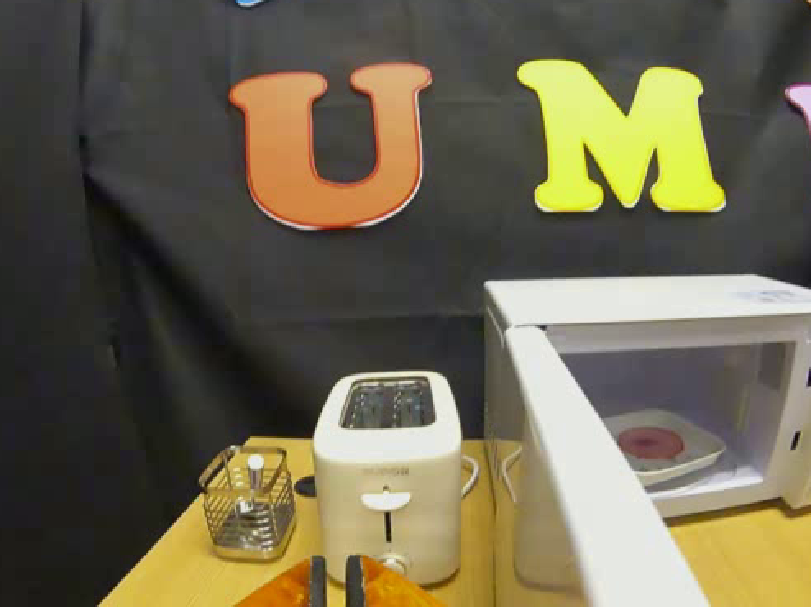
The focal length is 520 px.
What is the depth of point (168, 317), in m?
0.757
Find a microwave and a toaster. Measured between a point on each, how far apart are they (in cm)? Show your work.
Microwave: at (680, 386), depth ≈ 53.9 cm
Toaster: at (389, 443), depth ≈ 37.3 cm
Offset across the image ≈ 36.6 cm
Depth offset = 53.9 − 37.3 = 16.6 cm
Total distance = √(offset across the image² + depth offset²) = √(36.6² + 16.6²) = 40.2 cm
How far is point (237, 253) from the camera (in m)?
0.731
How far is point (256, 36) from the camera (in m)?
0.683
